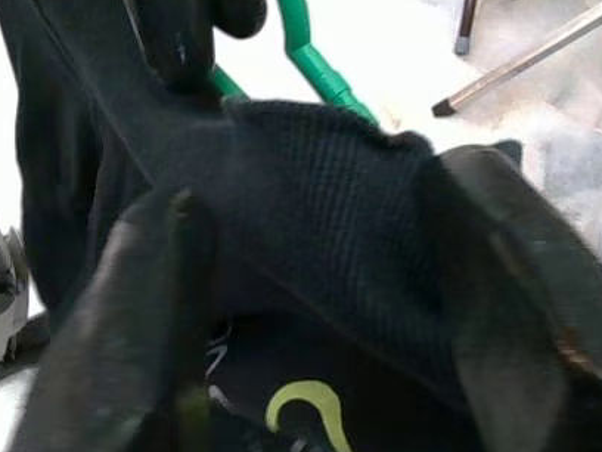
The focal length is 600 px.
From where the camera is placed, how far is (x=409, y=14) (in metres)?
1.103

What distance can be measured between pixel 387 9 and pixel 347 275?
109.4cm

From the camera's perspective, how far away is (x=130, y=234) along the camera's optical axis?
0.242 feet

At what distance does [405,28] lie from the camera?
1088mm

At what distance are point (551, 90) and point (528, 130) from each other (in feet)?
0.336

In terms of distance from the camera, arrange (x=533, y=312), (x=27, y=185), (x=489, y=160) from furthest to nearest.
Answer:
(x=27, y=185) > (x=489, y=160) > (x=533, y=312)

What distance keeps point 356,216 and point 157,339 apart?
0.040 metres

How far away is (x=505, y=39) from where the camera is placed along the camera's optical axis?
1.112 meters

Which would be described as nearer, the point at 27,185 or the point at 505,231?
the point at 505,231

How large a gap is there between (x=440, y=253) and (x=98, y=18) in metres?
0.122

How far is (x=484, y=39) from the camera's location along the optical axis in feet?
3.625

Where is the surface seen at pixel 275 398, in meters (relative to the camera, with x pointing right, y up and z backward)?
(-0.007, -0.043, -0.146)

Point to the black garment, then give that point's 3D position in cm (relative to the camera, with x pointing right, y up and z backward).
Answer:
(337, 225), at (0.5, 0.0, -9.2)

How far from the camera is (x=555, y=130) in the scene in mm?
1050

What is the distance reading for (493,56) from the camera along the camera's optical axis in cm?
109.1

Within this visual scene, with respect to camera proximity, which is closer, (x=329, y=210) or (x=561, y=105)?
(x=329, y=210)

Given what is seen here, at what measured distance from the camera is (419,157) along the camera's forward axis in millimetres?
95

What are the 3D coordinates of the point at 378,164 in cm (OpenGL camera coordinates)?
(1.2, 1.0, -9.4)
